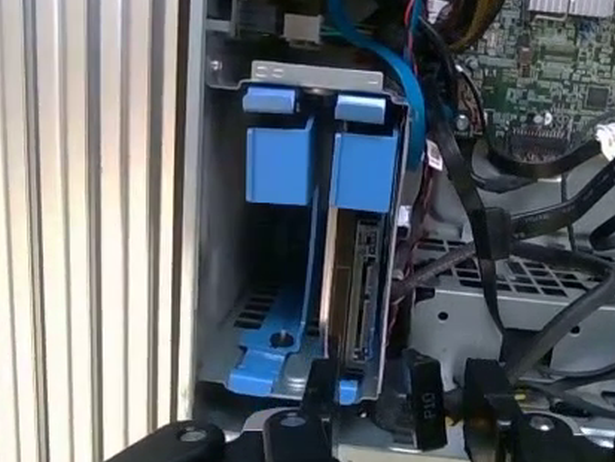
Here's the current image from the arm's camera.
I want to know how far the point at (27,198) is from the disk @ (356,280). 26.8 cm
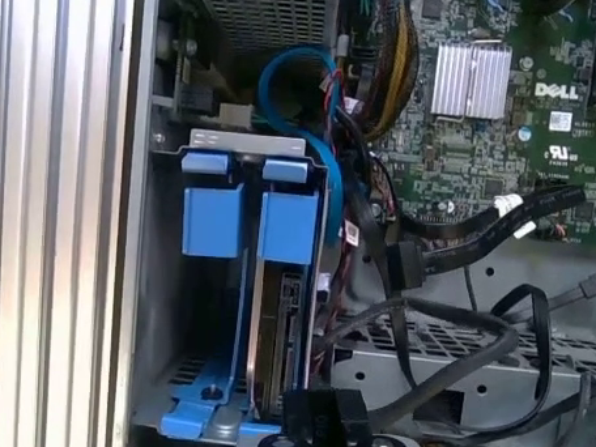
I want to know how far the disk @ (281,326) is from the green circuit board @ (514,128). 21.0 cm
